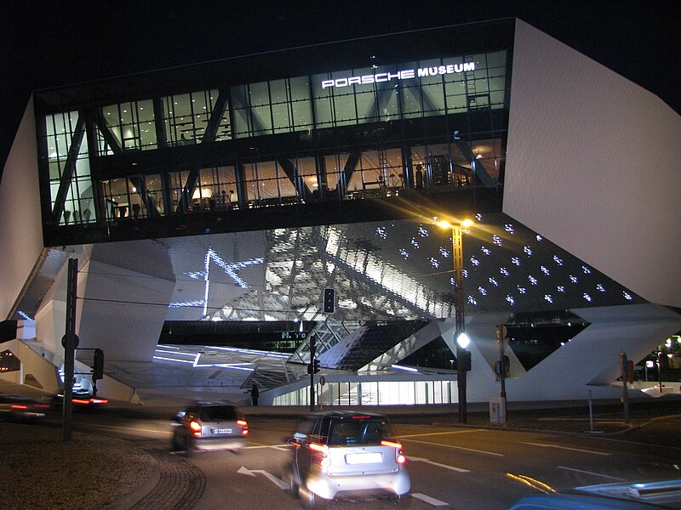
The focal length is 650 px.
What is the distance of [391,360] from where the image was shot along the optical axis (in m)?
52.3

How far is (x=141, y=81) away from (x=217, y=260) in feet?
39.4

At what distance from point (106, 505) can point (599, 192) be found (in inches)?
1289

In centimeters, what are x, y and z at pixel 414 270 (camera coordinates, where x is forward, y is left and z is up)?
(4134, -467, -100)

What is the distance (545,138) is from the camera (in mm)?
34719

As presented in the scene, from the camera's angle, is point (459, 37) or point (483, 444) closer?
point (483, 444)

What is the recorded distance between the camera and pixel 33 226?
43.6 metres

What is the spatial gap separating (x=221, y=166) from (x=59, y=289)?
1907cm

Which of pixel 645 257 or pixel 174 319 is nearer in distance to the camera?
pixel 645 257

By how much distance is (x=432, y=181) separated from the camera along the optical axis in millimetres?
36469

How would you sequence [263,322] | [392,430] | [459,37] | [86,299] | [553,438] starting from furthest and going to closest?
[263,322]
[86,299]
[459,37]
[553,438]
[392,430]

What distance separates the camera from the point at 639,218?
37594mm

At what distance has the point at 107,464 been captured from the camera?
42.3 ft

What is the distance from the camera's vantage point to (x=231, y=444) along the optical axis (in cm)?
1656

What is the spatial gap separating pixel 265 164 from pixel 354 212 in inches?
235

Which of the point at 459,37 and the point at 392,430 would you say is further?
the point at 459,37

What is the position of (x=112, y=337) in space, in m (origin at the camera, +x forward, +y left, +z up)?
(49.22, 17.18, -6.26)

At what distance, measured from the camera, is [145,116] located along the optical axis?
40438mm

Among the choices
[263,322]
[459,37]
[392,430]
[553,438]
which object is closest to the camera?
[392,430]

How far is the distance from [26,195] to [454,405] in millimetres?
31475

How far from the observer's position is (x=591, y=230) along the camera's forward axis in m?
35.9

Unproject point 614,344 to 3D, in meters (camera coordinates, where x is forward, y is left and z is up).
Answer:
(40.75, -17.10, -5.61)

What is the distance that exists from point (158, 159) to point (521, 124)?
69.2ft
